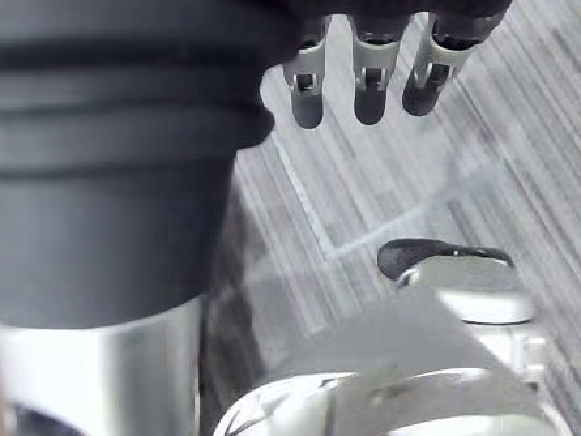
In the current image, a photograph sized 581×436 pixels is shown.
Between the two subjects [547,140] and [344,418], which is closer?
[344,418]

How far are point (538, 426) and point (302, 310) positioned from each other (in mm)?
500

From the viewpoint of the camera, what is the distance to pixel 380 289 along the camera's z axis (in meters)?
0.581

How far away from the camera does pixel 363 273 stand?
59.2cm

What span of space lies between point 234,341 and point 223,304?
60mm

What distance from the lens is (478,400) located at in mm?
134

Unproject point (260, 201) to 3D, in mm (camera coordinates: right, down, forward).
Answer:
(-49, -28, 662)

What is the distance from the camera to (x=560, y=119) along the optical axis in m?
0.519

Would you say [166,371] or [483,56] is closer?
[166,371]

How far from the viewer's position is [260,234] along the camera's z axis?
65.6cm

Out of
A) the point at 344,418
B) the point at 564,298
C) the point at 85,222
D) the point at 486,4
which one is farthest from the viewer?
the point at 564,298

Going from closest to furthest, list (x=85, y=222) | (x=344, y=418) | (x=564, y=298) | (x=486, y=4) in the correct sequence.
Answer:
1. (x=85, y=222)
2. (x=486, y=4)
3. (x=344, y=418)
4. (x=564, y=298)

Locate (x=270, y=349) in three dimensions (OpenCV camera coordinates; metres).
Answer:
(-0.029, 0.202, 0.630)

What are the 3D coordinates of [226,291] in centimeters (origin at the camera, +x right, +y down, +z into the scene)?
(-10.3, 11.9, 66.6)

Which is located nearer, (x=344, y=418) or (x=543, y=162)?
(x=344, y=418)

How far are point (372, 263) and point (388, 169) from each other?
146 millimetres

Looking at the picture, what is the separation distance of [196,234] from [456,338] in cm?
19.5

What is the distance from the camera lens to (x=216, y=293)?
2.209 ft

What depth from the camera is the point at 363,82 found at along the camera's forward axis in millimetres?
163

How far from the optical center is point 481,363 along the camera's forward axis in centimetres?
16.6

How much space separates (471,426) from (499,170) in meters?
0.497

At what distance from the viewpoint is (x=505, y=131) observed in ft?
1.776

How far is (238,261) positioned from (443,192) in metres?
0.343
